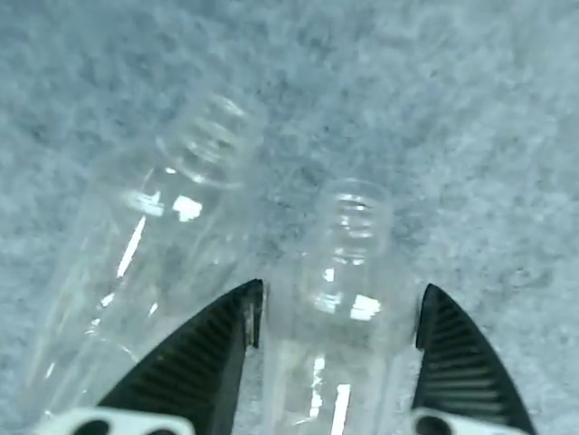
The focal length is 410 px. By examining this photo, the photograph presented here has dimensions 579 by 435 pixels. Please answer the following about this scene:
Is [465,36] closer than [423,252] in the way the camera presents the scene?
Yes

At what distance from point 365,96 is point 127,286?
102 millimetres

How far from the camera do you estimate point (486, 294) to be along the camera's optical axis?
0.429ft

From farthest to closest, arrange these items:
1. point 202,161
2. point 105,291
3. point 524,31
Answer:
point 105,291 → point 202,161 → point 524,31

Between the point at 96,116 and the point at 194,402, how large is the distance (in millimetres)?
82

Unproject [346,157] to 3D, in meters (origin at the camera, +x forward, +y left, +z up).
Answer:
(0.114, -0.013, 0.017)

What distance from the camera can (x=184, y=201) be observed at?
0.125 metres

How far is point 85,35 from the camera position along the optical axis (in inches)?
4.16

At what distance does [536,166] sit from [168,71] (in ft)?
0.333

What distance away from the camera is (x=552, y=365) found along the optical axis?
0.465 feet

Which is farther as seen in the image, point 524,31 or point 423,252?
point 423,252

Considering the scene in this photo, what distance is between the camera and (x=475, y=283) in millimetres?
129

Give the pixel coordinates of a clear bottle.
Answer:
[336, 272]

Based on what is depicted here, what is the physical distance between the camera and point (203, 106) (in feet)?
0.365

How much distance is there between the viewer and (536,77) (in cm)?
10.1

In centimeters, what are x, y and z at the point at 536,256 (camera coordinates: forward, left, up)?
(12.3, -7.1, -1.1)

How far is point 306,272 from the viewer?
0.416 ft

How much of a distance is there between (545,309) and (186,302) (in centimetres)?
11.9
